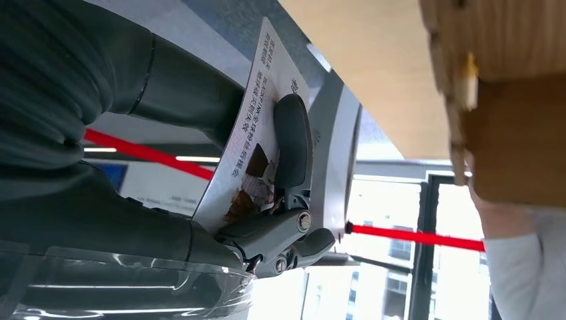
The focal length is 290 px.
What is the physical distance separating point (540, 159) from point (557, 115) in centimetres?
2.0

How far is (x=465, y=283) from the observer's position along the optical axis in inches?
113.73

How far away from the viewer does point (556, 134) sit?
0.119 meters

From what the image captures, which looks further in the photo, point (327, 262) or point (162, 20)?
point (162, 20)

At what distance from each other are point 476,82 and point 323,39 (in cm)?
14.3

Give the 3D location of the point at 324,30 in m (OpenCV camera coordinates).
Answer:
(0.036, -0.112, 0.239)

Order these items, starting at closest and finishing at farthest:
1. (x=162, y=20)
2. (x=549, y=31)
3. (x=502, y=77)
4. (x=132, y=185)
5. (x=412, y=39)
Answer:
(x=549, y=31)
(x=502, y=77)
(x=412, y=39)
(x=162, y=20)
(x=132, y=185)

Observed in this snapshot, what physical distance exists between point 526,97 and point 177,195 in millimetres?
3696

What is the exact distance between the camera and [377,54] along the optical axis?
0.259 meters

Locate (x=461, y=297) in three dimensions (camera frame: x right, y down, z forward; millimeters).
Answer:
(1809, 1353, 2866)

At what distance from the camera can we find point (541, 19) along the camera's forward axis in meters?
0.110

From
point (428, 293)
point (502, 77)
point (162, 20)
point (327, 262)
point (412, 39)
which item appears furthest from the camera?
point (428, 293)

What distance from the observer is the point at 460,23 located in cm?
12.1

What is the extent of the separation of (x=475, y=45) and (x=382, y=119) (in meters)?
0.269

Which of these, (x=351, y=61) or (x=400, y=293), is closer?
(x=351, y=61)

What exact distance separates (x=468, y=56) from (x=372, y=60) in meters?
0.145

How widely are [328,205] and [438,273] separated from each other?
8.216 feet

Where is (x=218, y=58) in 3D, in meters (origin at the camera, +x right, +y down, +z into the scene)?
(-0.389, -0.647, 1.758)

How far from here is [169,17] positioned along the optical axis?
1439 mm

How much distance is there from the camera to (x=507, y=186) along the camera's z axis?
0.123 meters

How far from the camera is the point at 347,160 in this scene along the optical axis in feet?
4.609

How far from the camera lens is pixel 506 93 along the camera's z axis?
0.439 ft

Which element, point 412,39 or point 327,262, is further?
point 327,262
